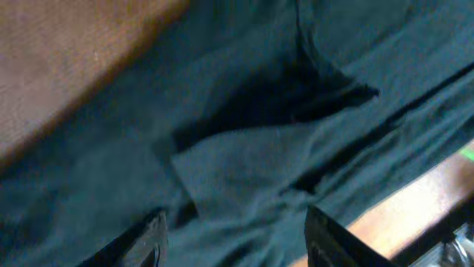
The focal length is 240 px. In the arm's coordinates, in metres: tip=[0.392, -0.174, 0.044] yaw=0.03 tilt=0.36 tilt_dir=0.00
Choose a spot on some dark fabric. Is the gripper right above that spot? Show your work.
Dark fabric: at (155, 149)
Spot straight below the gripper: (205, 157)
Gap right in the picture ≈ -0.026 m
Gap up in the picture ≈ 0.009 m
Picture right, in the arm's axes = (cos(yaw), sin(yaw)) = (cos(0.03), sin(0.03)) = (1.000, 0.030)
Picture up, in the arm's axes = (-sin(yaw), cos(yaw)) = (-0.030, 1.000)
Move = gap right × picture right + gap up × picture up = -0.026 × (1.000, 0.030) + 0.009 × (-0.030, 1.000) = (-0.026, 0.008) m
New position = tip + move = (0.392, -0.174) + (-0.026, 0.008) = (0.366, -0.166) m
Length of the move = √((-0.026)² + 0.008²) = 0.027 m
Lined up (within 0.02 m)? 0.027 ≥ 0.02, so no
